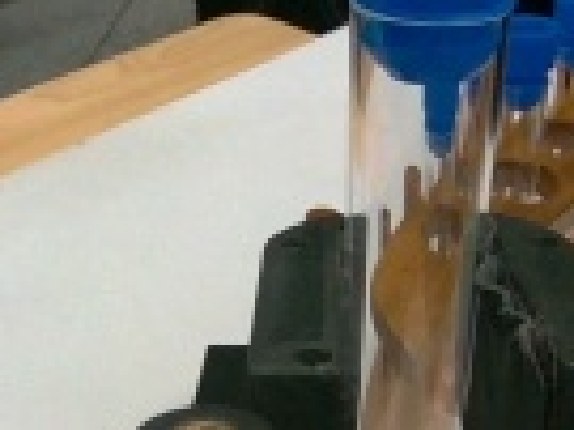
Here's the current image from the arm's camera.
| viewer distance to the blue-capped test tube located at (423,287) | 0.08 metres. |
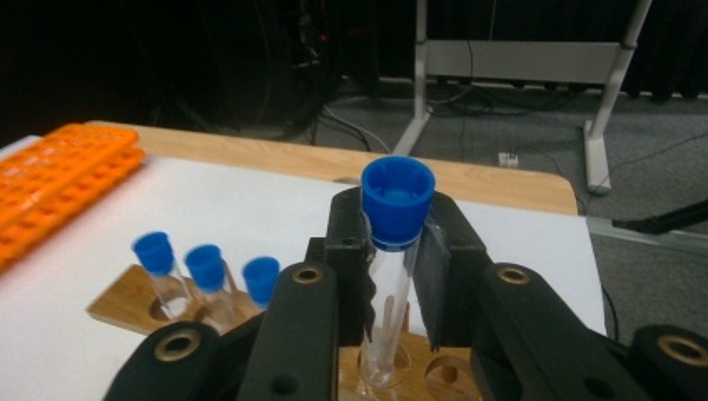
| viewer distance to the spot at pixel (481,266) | 0.08 metres. |
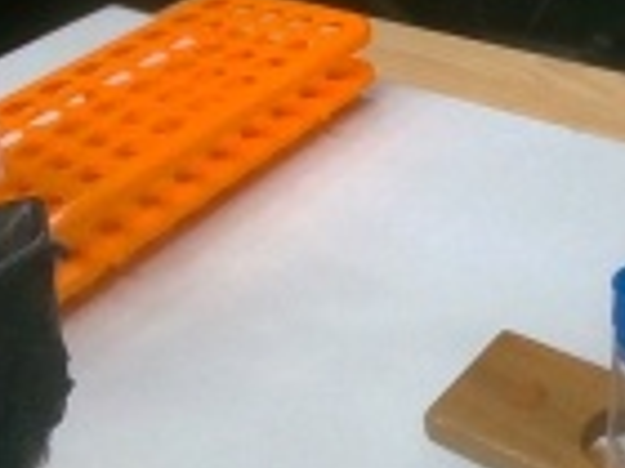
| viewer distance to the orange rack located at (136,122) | 0.47 metres. |
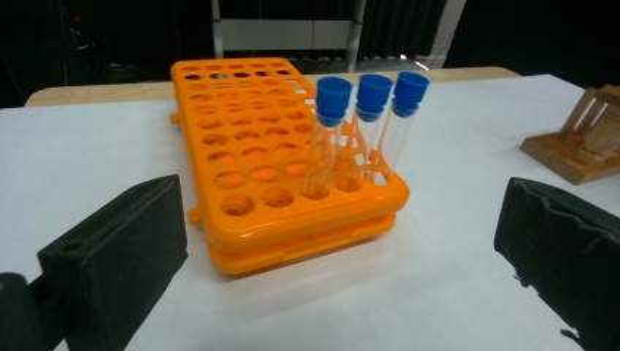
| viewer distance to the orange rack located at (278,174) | 0.20 metres. |
